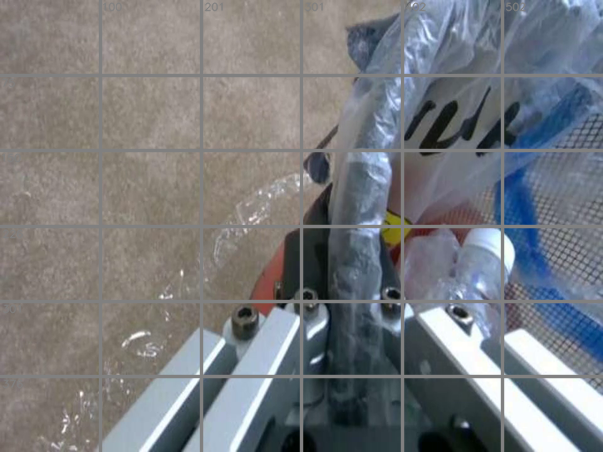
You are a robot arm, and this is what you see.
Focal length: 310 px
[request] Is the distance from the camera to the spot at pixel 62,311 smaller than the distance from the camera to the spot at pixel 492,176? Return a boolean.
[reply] false
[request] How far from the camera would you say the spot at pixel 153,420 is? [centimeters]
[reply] 6.4 centimetres
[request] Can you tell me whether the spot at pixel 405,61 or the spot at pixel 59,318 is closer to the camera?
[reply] the spot at pixel 405,61
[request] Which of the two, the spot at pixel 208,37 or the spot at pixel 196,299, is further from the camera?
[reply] the spot at pixel 208,37
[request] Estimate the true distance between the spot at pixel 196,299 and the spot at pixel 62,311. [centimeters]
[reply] 15.3 centimetres
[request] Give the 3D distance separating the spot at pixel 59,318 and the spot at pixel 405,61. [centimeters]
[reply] 42.7 centimetres
